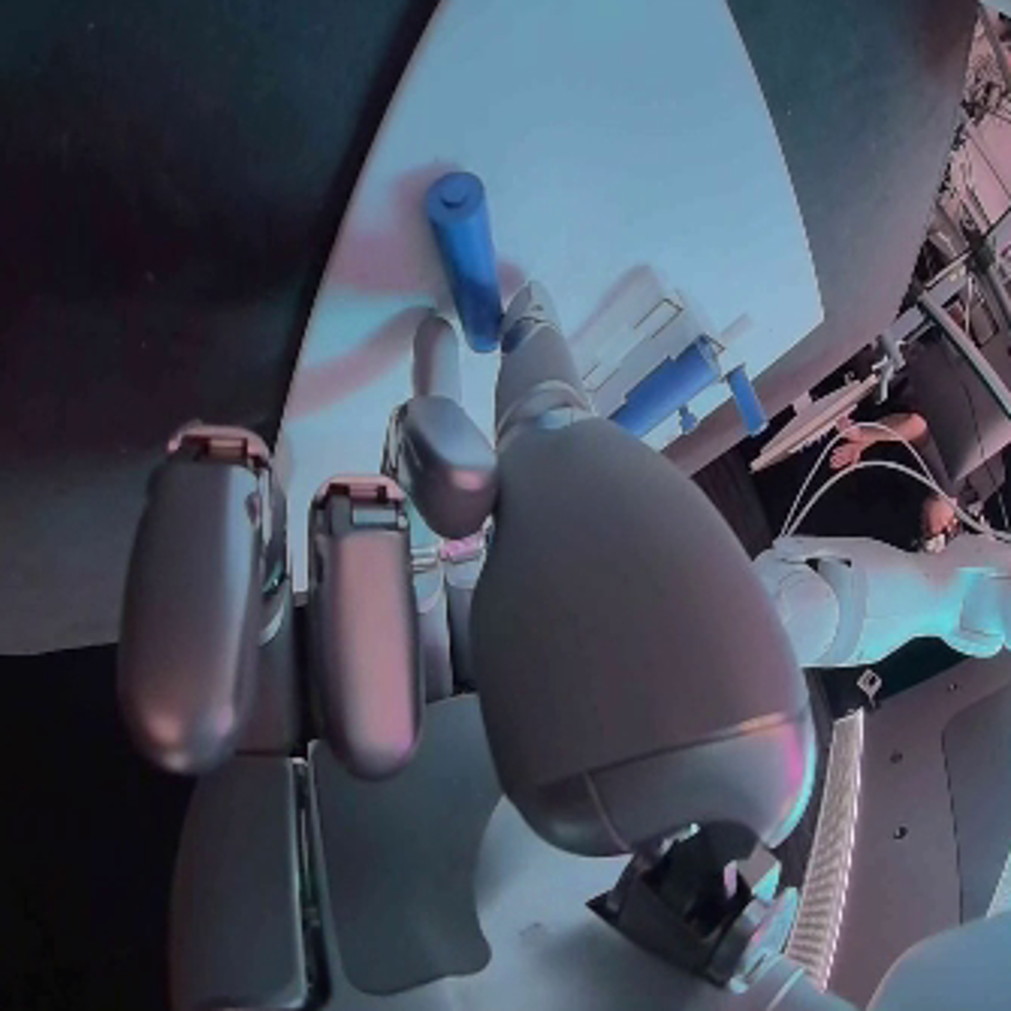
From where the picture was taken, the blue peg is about 9.6cm away.
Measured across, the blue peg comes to 1.4cm.
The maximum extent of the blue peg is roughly 4.8cm.
